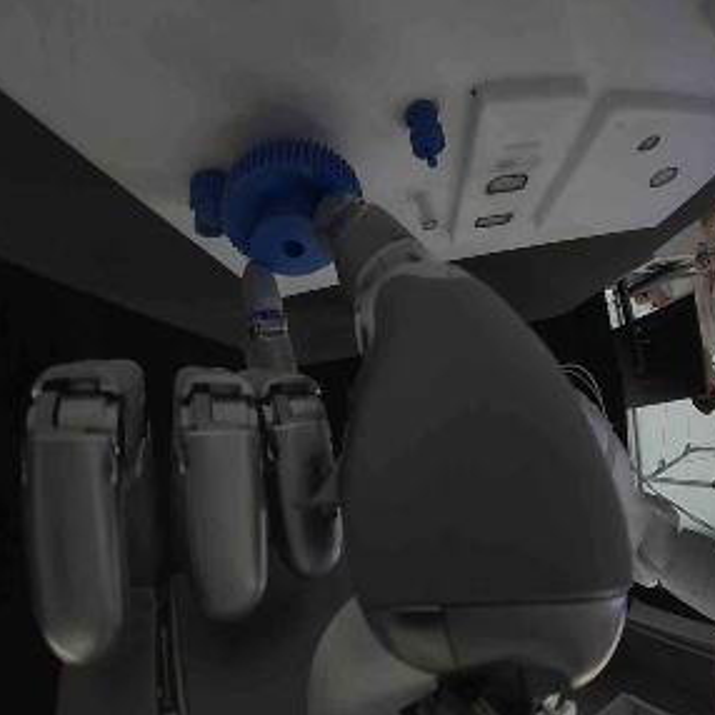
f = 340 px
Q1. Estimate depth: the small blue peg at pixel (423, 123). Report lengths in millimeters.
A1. The distance from the camera to the small blue peg at pixel (423, 123) is 117 mm.

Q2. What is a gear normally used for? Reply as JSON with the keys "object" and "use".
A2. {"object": "gear", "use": "transmitting rotation and torque between moving parts of a machine"}

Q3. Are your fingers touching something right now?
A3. Yes, your thumb and a finger are against a large toothed part.

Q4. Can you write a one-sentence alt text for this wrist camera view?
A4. A grey robotic hand holds a large blue gear near a white surface, with smaller blue parts nearby.

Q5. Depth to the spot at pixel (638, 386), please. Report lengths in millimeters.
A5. The spot at pixel (638, 386) appears at a camera distance of 1287 mm.

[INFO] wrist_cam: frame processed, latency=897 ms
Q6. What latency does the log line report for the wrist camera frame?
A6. The log line reports a latency of 897 ms.

